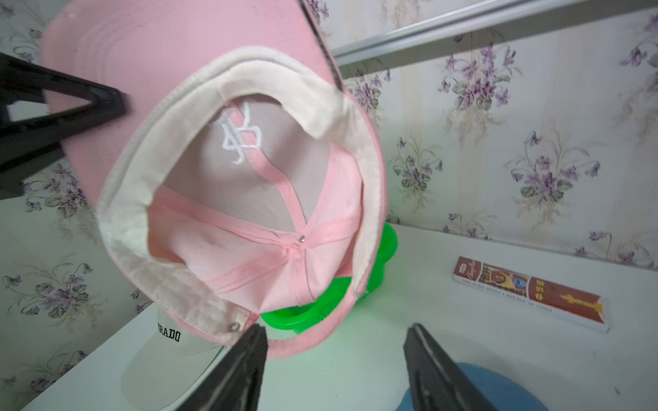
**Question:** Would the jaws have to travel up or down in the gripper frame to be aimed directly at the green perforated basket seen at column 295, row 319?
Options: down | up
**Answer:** down

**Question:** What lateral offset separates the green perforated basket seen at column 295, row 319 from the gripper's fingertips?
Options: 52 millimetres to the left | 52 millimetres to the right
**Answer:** 52 millimetres to the left

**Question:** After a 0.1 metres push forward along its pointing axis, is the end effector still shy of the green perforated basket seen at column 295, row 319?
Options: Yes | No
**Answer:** Yes

